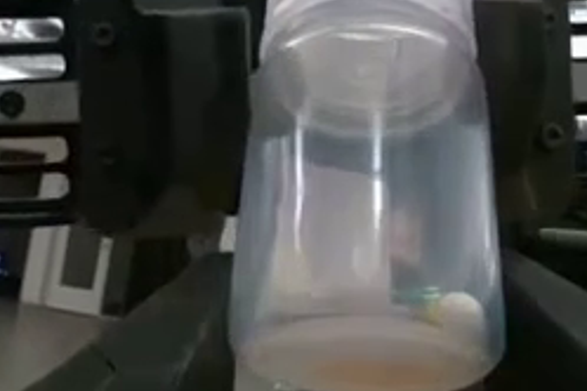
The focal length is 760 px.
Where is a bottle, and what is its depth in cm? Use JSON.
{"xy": [364, 319], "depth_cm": 8.0}
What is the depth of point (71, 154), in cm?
18.0
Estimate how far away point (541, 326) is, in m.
0.081
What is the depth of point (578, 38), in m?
0.186
